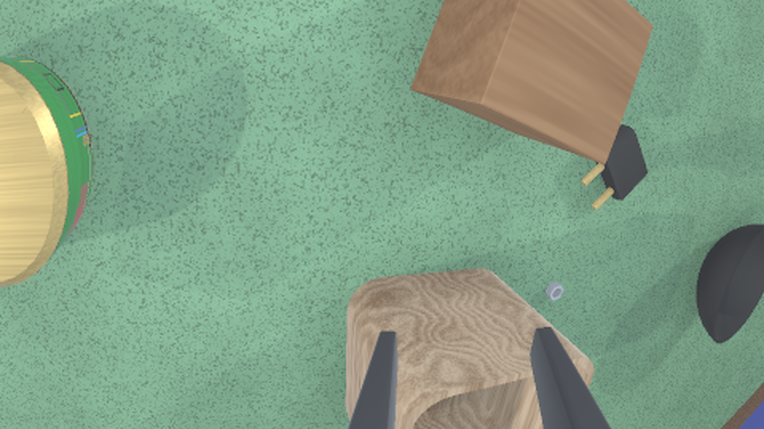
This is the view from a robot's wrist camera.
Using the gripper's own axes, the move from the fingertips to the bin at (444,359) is 0.1 inches to the left, 1.6 inches down and 1.2 inches forward.
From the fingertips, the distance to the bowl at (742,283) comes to 15.4 inches.
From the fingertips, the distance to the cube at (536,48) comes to 3.5 inches.
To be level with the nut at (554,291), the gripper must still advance 4.7 inches.
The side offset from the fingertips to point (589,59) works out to 1.8 inches to the right.
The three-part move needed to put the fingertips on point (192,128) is 3.9 inches to the left, 1.3 inches up and 2.8 inches forward.
